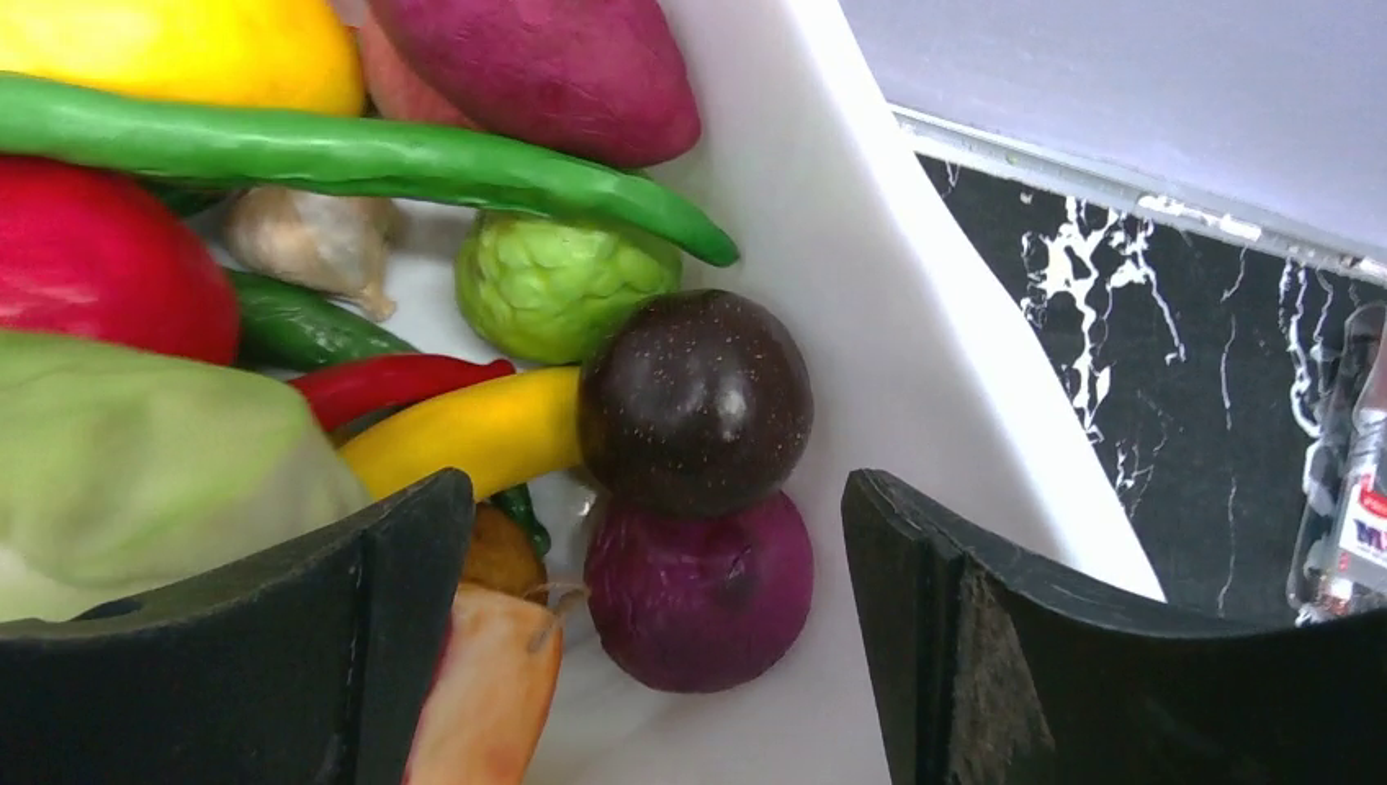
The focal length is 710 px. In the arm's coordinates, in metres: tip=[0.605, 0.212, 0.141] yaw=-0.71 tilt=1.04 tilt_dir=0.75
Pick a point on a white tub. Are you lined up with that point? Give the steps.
White tub: at (946, 412)
Where the gripper would land, going straight down: (635, 486)
Gap right in the picture ≈ 0.060 m
Gap up in the picture ≈ 0.013 m
Picture right, in the arm's axes = (cos(yaw), sin(yaw)) = (cos(-0.71), sin(-0.71)) = (0.758, -0.652)
Picture up, in the arm's axes = (-sin(yaw), cos(yaw)) = (0.652, 0.758)
Move = gap right × picture right + gap up × picture up = 0.060 × (0.758, -0.652) + 0.013 × (0.652, 0.758) = (0.054, -0.029) m
Goal = tip + move = (0.605, 0.212) + (0.054, -0.029) = (0.659, 0.183) m
Distance to move = √(0.054² + (-0.029)²) = 0.061 m
Lined up (within 0.02 m)? 0.061 ≥ 0.02, so no
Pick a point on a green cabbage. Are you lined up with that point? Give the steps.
Green cabbage: at (170, 466)
Where the gripper would land, going straight down: (635, 486)
Gap right in the picture ≈ -0.076 m
Gap up in the picture ≈ 0.001 m
Picture right, in the arm's axes = (cos(yaw), sin(yaw)) = (cos(-0.71), sin(-0.71)) = (0.758, -0.652)
Picture up, in the arm's axes = (-sin(yaw), cos(yaw)) = (0.652, 0.758)
Move = gap right × picture right + gap up × picture up = -0.076 × (0.758, -0.652) + 0.001 × (0.652, 0.758) = (-0.057, 0.050) m
Goal = tip + move = (0.605, 0.212) + (-0.057, 0.050) = (0.548, 0.262) m
Distance to move = √((-0.057)² + 0.050²) = 0.076 m
Lined up (within 0.02 m)? 0.076 ≥ 0.02, so no
